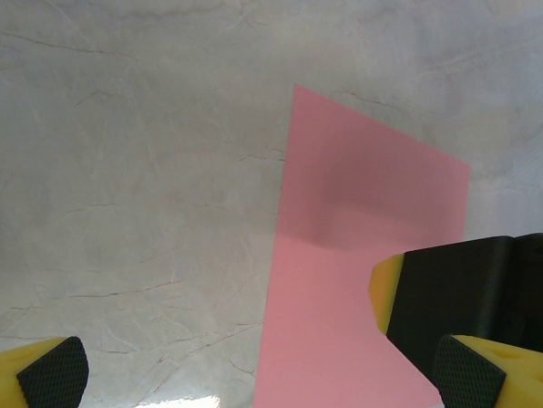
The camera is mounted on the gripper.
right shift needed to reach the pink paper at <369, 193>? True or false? true
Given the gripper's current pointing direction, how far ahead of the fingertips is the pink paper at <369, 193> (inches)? 5.5 in
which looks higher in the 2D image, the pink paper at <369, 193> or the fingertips the pink paper at <369, 193>
